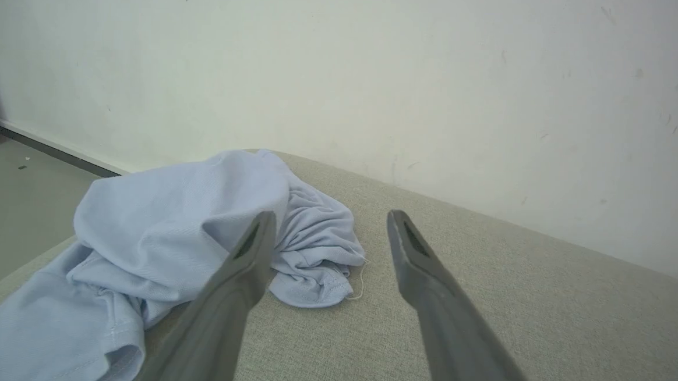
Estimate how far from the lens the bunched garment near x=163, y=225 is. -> Close to 0.213 metres.
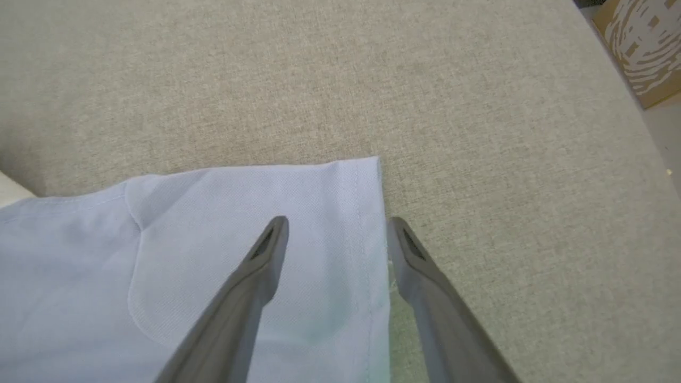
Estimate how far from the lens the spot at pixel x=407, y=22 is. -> Close to 0.166 metres.
